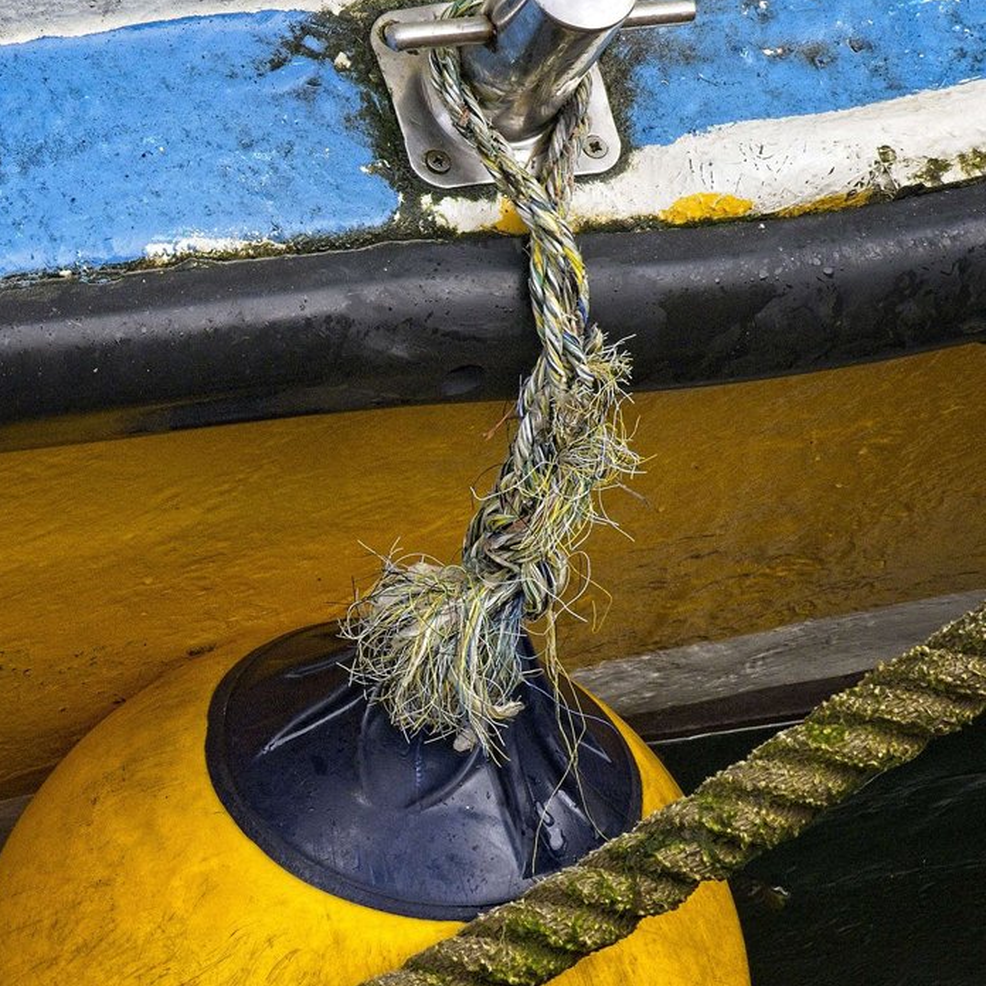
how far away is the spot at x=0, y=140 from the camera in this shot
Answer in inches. Its depth is about 42.1 in.
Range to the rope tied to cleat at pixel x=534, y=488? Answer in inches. The depth is 41.7 in.
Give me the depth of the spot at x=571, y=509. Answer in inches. Around 42.0 in.
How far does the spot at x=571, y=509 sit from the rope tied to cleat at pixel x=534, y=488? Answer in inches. 0.9 in
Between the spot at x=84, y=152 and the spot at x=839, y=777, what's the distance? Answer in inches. roughly 18.7 in
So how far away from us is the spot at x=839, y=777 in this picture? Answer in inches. Close to 38.9 in.
